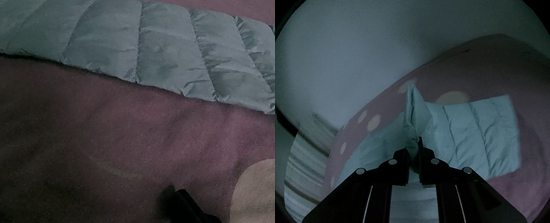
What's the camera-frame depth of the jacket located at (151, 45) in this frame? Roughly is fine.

about 7 in

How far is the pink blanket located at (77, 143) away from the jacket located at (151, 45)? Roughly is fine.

about 4 in

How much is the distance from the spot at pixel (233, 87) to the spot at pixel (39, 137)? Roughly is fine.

about 5 in

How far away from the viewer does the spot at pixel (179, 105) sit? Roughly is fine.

about 6 in

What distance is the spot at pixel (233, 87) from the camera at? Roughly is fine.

about 6 in

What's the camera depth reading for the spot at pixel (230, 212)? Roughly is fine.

about 4 in

